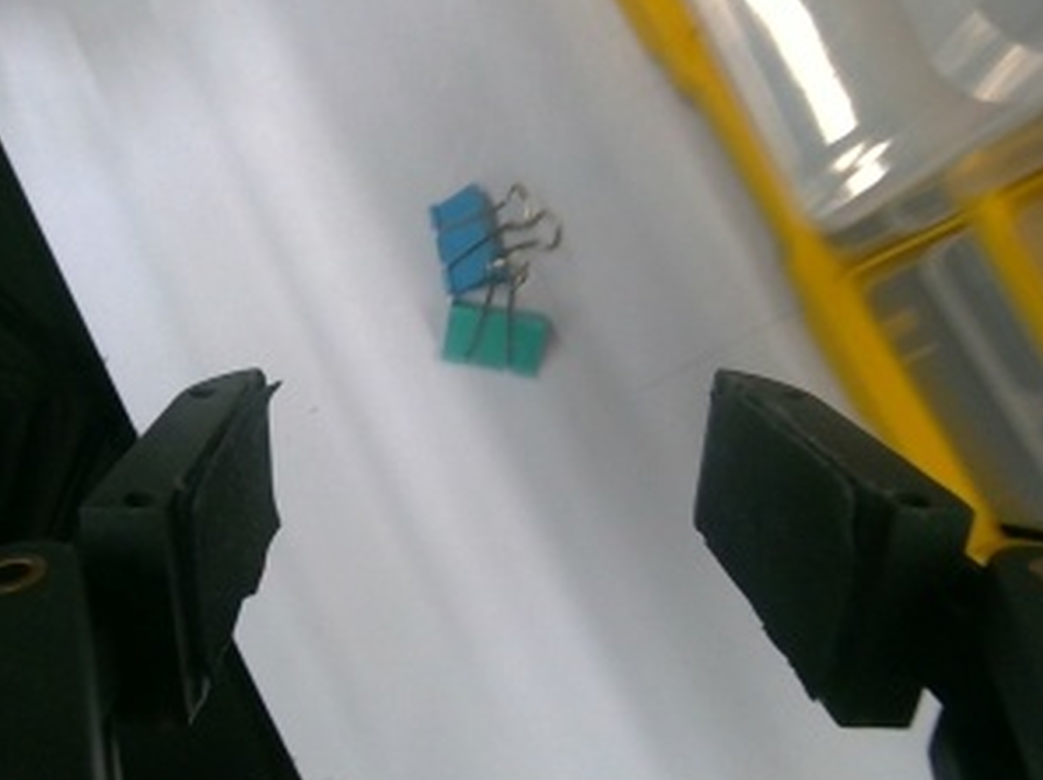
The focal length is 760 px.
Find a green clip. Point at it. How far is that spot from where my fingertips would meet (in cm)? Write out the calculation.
Where the fingertips would meet: pixel (486, 449), depth ≈ 11.2 cm
Green clip: pixel (491, 330), depth ≈ 33.3 cm
Forward = object depth - fingertip depth = 33.3 - 11.2 = 22.1 cm
Right of the fingertips ≈ 2.0 cm
Down from the fingertips ≈ -3.9 cm
Total distance = √(forward² + right² + down²) = √(22.1² + 2.0² + (-3.9)²) = 22.5 cm
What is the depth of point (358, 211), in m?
0.350
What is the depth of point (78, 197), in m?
0.355
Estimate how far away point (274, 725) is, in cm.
35.3
